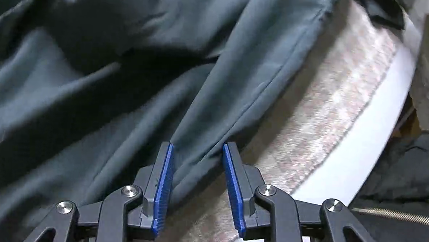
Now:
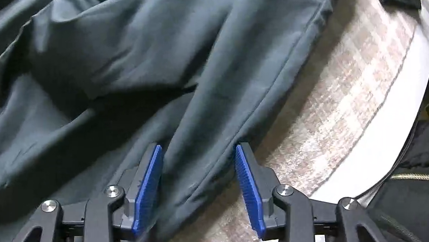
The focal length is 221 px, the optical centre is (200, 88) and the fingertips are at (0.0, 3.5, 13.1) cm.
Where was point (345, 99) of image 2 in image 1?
[337, 92]
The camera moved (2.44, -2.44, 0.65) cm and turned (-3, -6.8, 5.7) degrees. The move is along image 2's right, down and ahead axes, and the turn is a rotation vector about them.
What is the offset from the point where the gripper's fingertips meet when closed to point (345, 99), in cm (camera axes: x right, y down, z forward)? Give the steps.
In image 1: (337, 92)
Lens distortion: too large to triangulate
Depth by eye ≈ 13.6 cm
Right of the camera ≈ 10.5 cm
Down from the camera ≈ 0.7 cm
Offset = (right, down, depth) − fingertips = (10.5, 0.7, 13.6) − (0.0, 3.5, 13.1) = (10.5, -2.8, 0.5) cm
Between the fingers? no
